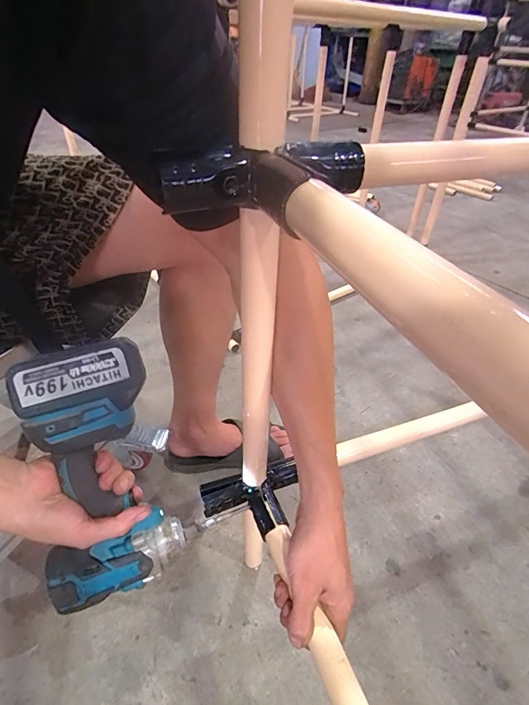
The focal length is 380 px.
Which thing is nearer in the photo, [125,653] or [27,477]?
[27,477]

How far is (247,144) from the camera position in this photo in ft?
0.737

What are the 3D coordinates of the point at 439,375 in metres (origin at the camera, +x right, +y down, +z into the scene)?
(0.441, 0.058, 0.956)

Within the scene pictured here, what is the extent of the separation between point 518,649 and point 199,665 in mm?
434

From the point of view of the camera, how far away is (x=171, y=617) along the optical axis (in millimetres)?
533

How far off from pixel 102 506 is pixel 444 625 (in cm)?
50.8

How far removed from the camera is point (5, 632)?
0.511 metres

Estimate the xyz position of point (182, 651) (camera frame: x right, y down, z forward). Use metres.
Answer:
(-0.109, 0.398, 0.505)

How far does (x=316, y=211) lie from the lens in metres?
0.172

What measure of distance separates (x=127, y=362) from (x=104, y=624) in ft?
1.351

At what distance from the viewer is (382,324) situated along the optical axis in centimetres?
110.2

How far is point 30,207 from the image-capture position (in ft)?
1.234

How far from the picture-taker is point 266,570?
0.586 m

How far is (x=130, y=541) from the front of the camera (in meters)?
0.377

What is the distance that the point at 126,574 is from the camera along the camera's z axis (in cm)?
36.9

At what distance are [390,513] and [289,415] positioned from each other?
0.434m

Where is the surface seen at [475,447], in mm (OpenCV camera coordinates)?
(434, 196, 780)

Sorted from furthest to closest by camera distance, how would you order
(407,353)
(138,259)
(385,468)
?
(407,353)
(385,468)
(138,259)

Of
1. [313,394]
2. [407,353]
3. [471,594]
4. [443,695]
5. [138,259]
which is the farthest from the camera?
[407,353]

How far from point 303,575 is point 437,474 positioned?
0.491 metres

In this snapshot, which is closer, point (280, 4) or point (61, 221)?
point (280, 4)

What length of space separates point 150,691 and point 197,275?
518 mm

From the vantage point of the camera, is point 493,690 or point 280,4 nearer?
point 280,4
